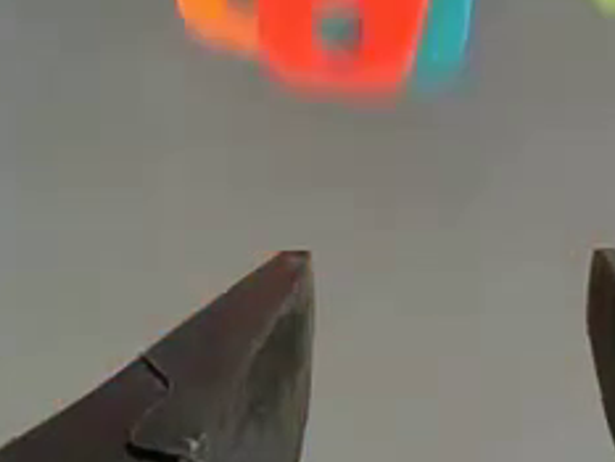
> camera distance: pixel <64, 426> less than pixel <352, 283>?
Yes
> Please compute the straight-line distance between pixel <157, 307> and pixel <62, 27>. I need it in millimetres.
Roughly 78 millimetres
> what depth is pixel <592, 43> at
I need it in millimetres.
Roughly 205 millimetres
